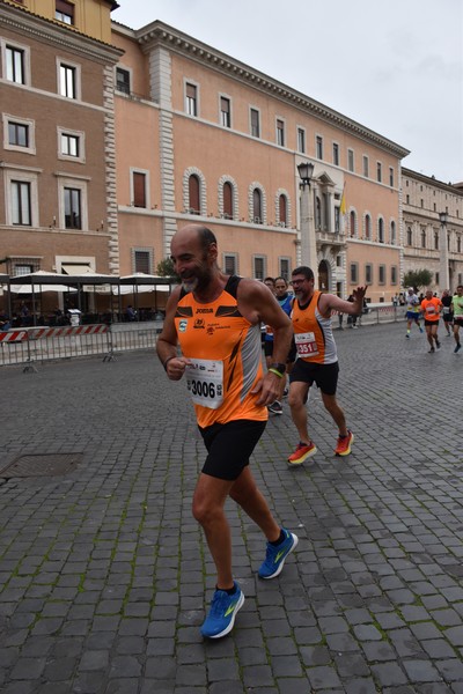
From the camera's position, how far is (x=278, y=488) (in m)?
5.07

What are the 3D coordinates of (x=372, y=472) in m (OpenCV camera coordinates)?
(1.28, 1.14, 5.46)

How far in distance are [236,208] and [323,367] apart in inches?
1429

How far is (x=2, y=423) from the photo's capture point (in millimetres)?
8297

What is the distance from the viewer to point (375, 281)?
59.1 meters

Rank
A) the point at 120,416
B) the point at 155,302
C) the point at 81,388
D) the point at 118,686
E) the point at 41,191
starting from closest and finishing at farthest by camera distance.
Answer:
1. the point at 118,686
2. the point at 120,416
3. the point at 81,388
4. the point at 41,191
5. the point at 155,302

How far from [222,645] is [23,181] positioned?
2810 centimetres

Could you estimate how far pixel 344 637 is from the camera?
281cm

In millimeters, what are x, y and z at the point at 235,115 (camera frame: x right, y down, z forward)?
(275, -15736, 40812)

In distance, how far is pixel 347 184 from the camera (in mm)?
55000

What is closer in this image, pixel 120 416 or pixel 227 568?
pixel 227 568

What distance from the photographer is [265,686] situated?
8.12ft

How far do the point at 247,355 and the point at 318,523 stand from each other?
67.9 inches

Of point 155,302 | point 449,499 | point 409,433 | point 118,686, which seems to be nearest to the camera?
point 118,686

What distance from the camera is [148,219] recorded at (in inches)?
1346

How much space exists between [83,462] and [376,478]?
2905 mm

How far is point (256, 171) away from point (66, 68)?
16.6m

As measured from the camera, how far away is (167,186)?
35.2 metres

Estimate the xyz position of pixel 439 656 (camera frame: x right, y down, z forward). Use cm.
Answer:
(91, 136, 264)

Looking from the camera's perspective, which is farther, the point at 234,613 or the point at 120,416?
the point at 120,416

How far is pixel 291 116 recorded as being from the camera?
46.5 metres

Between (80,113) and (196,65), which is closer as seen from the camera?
(80,113)

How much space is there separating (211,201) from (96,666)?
124 feet
